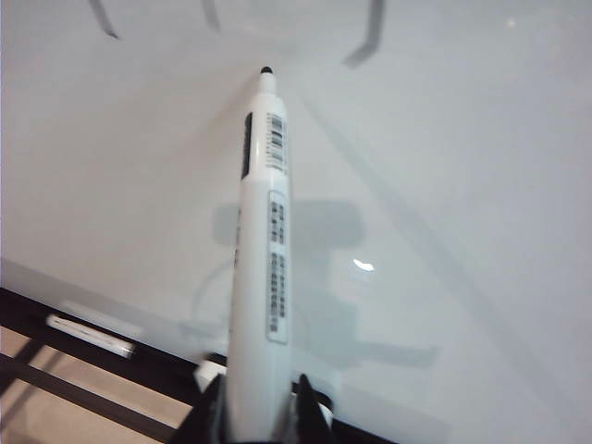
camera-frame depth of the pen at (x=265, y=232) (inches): 4.6
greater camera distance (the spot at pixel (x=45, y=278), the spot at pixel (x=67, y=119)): spot at pixel (x=45, y=278)
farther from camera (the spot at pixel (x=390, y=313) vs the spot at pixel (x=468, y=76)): spot at pixel (x=390, y=313)
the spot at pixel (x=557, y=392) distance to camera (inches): 10.2
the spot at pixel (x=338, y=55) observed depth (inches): 6.3
